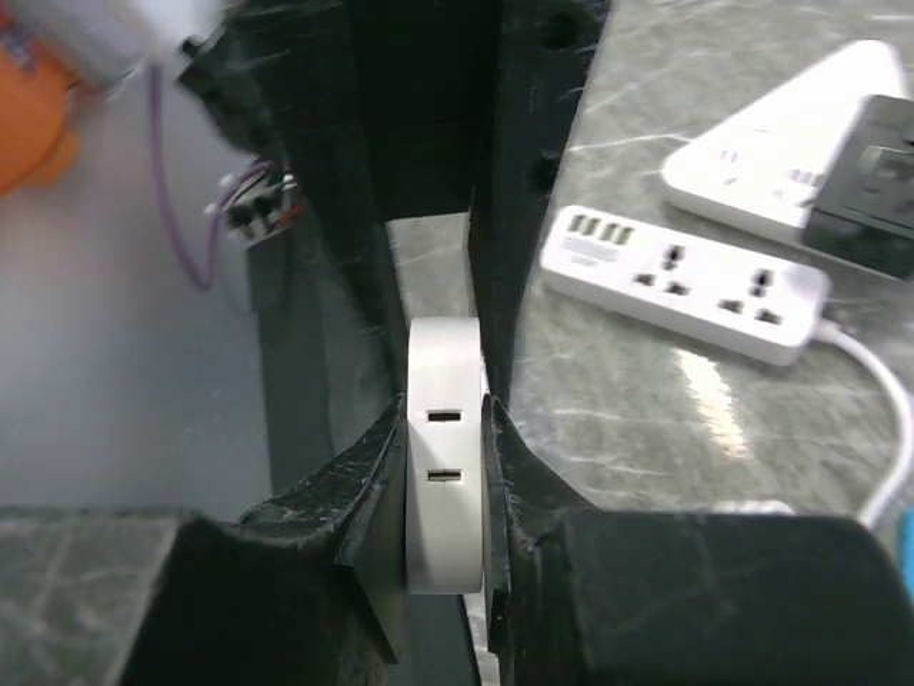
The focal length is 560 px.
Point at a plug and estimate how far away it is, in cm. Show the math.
Location: (446, 522)
Opposite edges: (444, 594), (447, 318)
Span in pixels = √((447 − 444)² + (594 − 318)²) = 276 px
True span ≈ 6.1 cm
Depth = focal length × true span / span in pixels = 560 × 6.1 / 276 = 12.4 cm
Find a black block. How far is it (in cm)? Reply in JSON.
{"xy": [864, 193], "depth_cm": 25.0}
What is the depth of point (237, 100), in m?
0.355
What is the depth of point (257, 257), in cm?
46.8
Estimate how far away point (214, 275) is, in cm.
48.0
